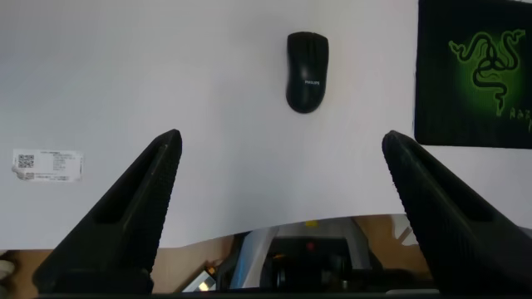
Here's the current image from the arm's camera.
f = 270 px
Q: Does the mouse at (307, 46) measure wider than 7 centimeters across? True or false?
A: False.
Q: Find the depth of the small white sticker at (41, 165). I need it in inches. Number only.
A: 13
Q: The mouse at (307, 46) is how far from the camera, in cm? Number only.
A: 36
